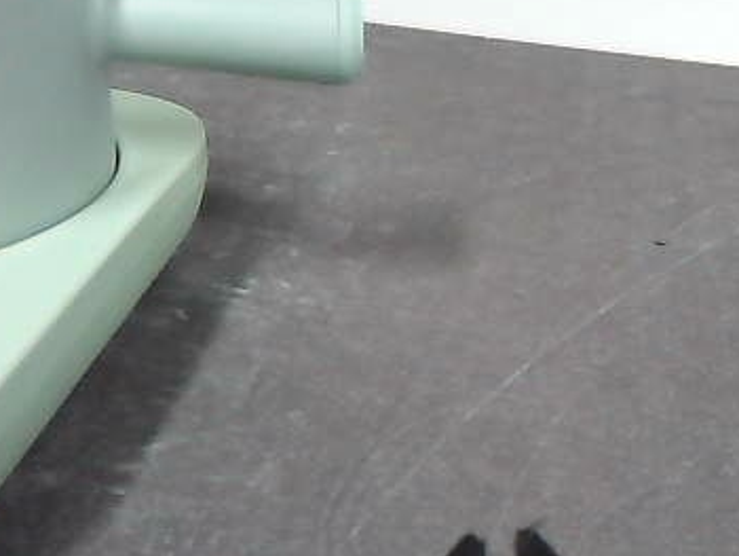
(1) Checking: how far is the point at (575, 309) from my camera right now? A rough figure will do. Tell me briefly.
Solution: The depth of the point at (575, 309) is 39 cm.
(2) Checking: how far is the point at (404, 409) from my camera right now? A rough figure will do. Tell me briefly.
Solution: The depth of the point at (404, 409) is 33 cm.
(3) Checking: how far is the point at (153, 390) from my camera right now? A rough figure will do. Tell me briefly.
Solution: The depth of the point at (153, 390) is 34 cm.
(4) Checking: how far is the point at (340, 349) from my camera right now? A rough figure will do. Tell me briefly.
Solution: The depth of the point at (340, 349) is 36 cm.
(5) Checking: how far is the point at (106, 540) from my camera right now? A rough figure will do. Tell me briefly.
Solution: The depth of the point at (106, 540) is 28 cm.
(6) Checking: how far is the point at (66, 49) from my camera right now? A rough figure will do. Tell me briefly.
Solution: The depth of the point at (66, 49) is 30 cm.
